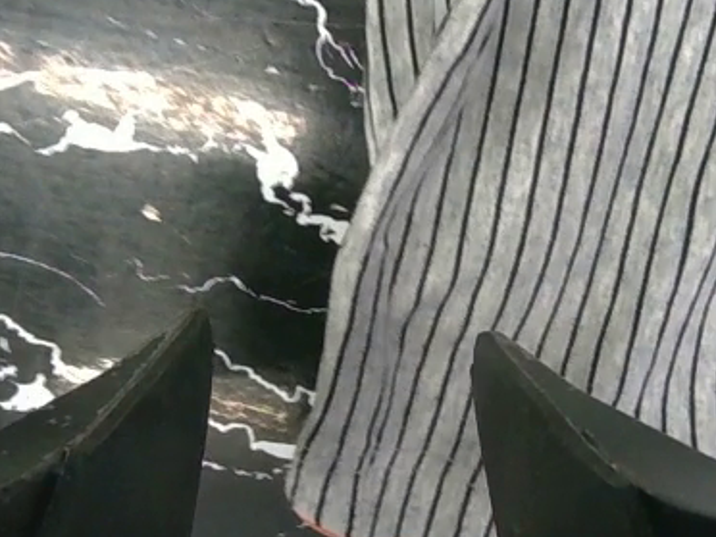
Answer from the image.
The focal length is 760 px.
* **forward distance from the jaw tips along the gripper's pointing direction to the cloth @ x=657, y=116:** 1.5 in.
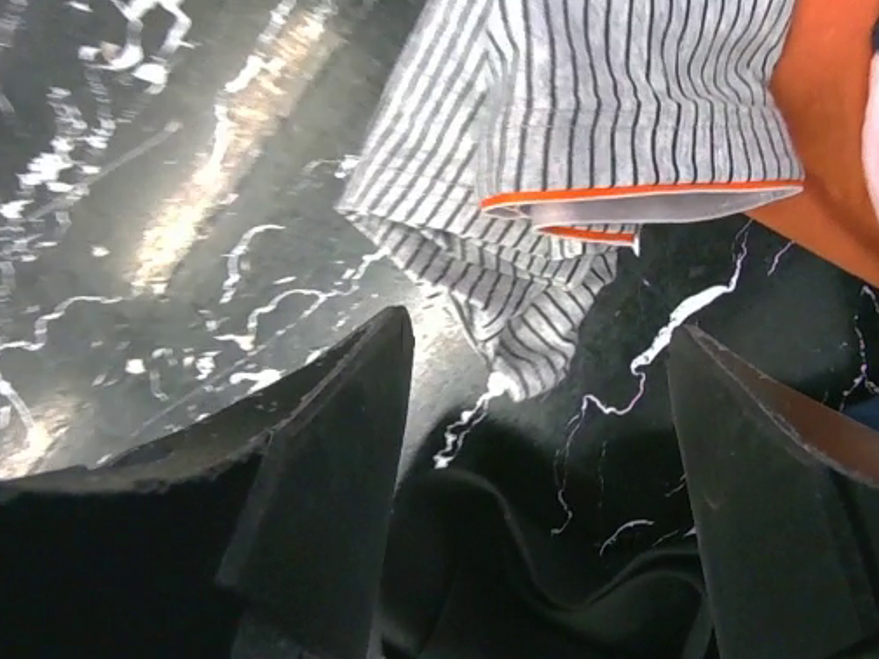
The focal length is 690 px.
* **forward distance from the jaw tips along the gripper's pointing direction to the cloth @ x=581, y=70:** 2.8 in.
